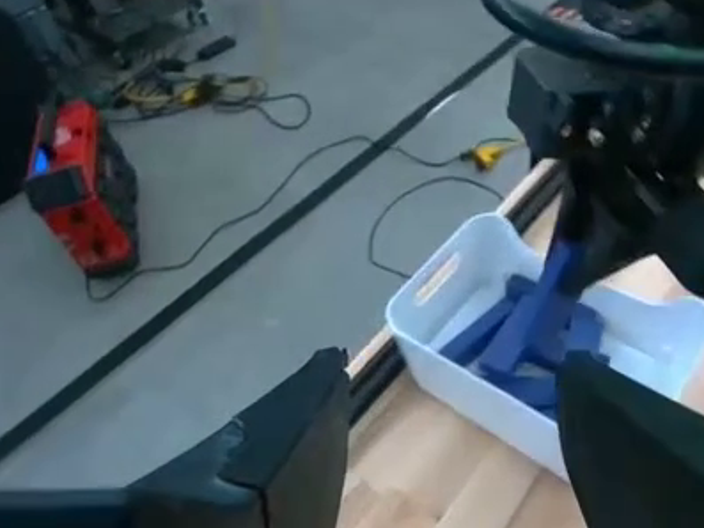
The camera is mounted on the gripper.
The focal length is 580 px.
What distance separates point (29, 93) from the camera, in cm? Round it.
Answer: Approximately 220 centimetres.
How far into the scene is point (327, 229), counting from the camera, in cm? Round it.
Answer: 189 centimetres from the camera.
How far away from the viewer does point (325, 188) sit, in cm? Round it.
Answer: Approximately 205 centimetres.
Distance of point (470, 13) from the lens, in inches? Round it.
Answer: Maybe 109 inches.
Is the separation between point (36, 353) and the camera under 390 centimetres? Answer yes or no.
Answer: yes
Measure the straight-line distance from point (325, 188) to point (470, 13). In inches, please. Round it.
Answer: Around 54 inches, point to point.
